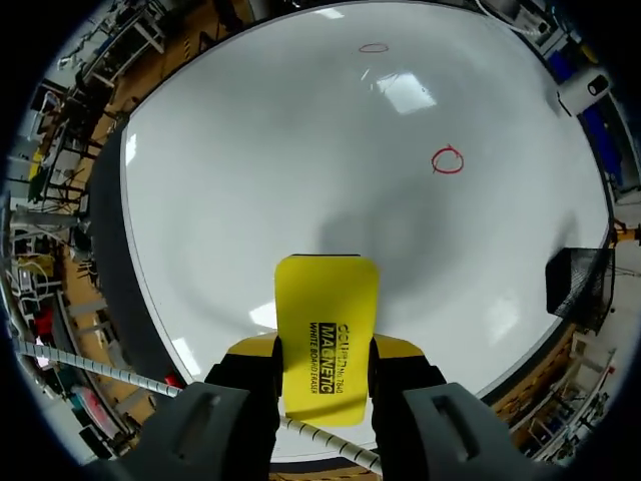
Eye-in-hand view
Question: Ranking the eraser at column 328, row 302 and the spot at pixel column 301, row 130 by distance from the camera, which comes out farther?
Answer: spot at pixel column 301, row 130

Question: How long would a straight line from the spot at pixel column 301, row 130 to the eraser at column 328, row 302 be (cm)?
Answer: 15.0

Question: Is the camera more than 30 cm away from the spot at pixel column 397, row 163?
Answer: Nope

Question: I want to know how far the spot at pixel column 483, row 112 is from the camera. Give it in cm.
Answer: 15.2

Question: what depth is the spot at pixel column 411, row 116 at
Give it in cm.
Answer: 16.0

